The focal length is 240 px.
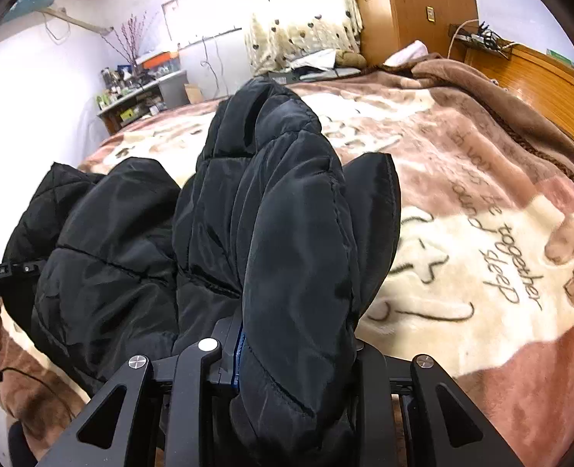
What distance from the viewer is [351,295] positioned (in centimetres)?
7.7

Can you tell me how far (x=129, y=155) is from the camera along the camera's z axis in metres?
0.746

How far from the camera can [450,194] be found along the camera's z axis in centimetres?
31.8

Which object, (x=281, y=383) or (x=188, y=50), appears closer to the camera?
(x=281, y=383)

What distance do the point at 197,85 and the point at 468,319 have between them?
219.2 cm

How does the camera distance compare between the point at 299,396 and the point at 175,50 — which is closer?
the point at 299,396

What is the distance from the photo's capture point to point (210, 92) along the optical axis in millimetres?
1694

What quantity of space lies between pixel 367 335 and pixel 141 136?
3.612 ft

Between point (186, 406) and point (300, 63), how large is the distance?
1.817m

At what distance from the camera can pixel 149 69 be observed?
4.427ft

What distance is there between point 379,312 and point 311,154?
0.199 metres

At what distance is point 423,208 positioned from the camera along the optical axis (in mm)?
313

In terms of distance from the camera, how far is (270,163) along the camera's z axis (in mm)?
113

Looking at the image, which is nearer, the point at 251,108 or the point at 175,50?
the point at 251,108

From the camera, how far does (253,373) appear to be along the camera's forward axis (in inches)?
2.79

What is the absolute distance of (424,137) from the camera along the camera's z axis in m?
0.461

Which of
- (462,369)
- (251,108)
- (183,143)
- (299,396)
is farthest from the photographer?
(183,143)

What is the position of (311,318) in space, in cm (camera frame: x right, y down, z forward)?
(0.8, 2.8, 7.4)

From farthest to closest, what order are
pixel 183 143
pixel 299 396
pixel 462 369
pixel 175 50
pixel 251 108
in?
pixel 175 50 > pixel 183 143 > pixel 462 369 > pixel 251 108 > pixel 299 396

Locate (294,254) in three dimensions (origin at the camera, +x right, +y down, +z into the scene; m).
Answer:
(0.003, 0.007, 0.084)

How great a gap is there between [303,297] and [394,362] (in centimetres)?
4.2

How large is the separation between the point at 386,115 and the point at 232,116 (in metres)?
0.610

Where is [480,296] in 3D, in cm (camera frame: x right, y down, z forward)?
(23.3, 7.3, 20.9)
